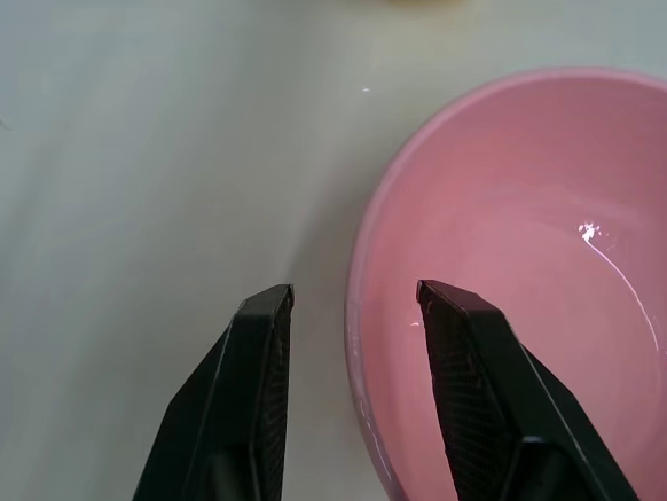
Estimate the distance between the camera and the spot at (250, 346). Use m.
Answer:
0.070
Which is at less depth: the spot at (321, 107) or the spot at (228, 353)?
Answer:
spot at (228, 353)
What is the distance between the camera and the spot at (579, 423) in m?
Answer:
0.059
